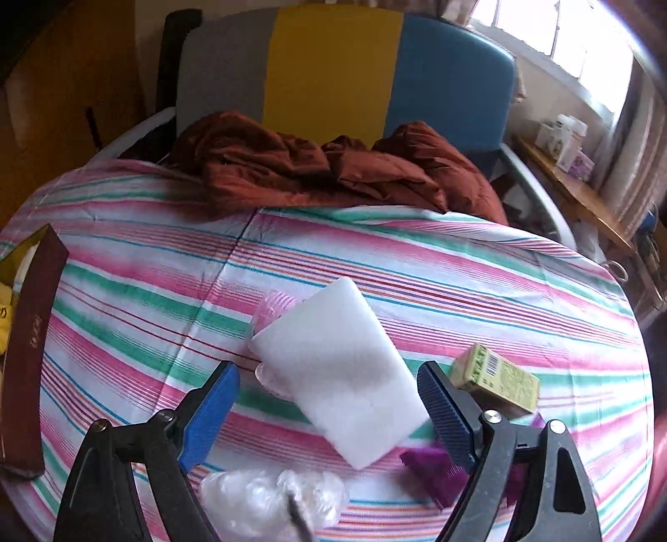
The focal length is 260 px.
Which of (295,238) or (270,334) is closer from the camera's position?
(270,334)

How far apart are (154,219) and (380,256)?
0.808 feet

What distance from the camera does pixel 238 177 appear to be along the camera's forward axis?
0.212 m

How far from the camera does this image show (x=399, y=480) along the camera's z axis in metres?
0.123

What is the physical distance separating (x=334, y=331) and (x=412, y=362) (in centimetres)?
8.7

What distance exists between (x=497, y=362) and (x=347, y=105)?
0.734 meters

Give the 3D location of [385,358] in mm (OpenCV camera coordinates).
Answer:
(28, 33, 119)

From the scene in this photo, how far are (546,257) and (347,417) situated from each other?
347 millimetres

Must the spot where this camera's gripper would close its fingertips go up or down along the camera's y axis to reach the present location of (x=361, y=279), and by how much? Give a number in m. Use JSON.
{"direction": "up", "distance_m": 0.046}

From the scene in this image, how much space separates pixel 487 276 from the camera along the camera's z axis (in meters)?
0.227

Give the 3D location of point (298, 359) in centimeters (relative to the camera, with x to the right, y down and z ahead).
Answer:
(-1.3, 3.1, 11.3)

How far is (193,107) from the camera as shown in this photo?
0.640 metres

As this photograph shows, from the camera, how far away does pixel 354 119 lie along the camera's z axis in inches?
24.31

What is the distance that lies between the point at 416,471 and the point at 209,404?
0.122 m

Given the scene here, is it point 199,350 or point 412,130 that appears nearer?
point 199,350

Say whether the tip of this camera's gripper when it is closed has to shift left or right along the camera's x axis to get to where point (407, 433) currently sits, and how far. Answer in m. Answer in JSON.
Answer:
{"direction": "right", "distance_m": 0.044}

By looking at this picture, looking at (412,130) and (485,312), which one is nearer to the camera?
(485,312)

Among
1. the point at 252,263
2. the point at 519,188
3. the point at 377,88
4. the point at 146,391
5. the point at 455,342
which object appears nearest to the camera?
the point at 146,391

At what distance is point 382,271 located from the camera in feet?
0.709

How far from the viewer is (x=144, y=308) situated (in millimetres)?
170

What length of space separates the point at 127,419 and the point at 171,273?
0.414ft

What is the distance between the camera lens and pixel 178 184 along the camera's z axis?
0.885 ft

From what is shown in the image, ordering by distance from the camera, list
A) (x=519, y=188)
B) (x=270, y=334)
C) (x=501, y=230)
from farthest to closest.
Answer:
(x=519, y=188)
(x=501, y=230)
(x=270, y=334)

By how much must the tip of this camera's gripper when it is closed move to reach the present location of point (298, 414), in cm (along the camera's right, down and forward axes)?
(-1.9, 4.0, 1.6)

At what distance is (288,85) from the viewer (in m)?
0.569

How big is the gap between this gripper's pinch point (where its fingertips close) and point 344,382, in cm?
1.7

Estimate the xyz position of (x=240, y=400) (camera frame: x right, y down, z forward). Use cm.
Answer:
(-5.5, 6.9, 14.5)
